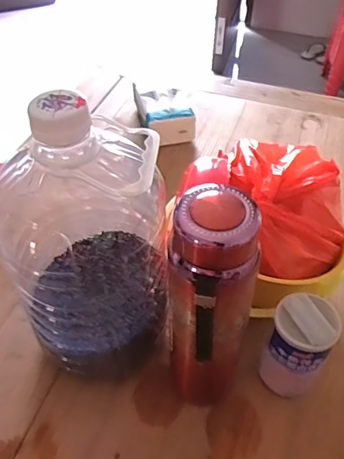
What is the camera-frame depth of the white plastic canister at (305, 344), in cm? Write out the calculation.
Edges: (316, 296), (283, 397)
Actual size across the view ≈ 11.8 cm
Size in pixels = √((316 - 283)² + (397 - 296)²) = 106 px
Focal length ≈ 460 px
Depth = focal length · actual size / size in pixels = 460 · 11.8 / 106 = 51.2 cm
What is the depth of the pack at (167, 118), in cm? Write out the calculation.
Edges: (164, 90), (164, 146)
Actual size across the view ≈ 10.8 cm
Size in pixels = 146 - 90 = 56 px
Depth = focal length · actual size / size in pixels = 460 · 10.8 / 56 = 88.7 cm
